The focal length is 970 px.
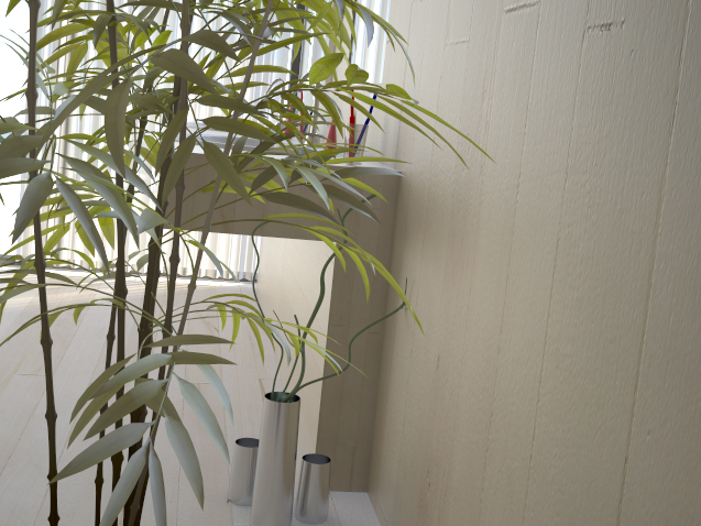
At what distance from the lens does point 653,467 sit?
971 mm

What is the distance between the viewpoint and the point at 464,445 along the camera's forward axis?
1600mm

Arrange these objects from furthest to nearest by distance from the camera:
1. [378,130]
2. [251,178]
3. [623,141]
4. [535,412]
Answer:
1. [378,130]
2. [535,412]
3. [251,178]
4. [623,141]

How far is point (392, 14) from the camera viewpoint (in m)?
2.49

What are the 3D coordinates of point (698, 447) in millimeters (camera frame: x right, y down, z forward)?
(314, 166, 890)

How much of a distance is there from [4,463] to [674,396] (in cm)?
181

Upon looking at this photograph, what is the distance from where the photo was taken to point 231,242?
4.70m

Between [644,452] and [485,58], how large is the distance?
33.0 inches

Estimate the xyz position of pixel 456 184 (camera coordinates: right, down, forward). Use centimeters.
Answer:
(19, -14, 176)

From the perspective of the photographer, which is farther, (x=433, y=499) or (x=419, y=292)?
(x=419, y=292)

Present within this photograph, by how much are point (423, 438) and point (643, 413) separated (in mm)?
905

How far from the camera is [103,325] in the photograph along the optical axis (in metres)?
3.72

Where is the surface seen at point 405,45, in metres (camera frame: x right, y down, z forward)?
(0.13, -0.52, 2.30)

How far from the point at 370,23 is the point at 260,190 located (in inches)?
48.2

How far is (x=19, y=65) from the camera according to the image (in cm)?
1418

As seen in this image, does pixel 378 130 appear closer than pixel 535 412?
No

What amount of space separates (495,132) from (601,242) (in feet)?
1.53

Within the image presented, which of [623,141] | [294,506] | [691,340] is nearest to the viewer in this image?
[691,340]

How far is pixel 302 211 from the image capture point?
87.6 inches

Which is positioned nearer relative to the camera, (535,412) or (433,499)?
(535,412)

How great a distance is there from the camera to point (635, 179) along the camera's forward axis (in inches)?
41.2

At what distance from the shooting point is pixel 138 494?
1121 mm

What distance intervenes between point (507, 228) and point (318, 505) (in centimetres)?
95
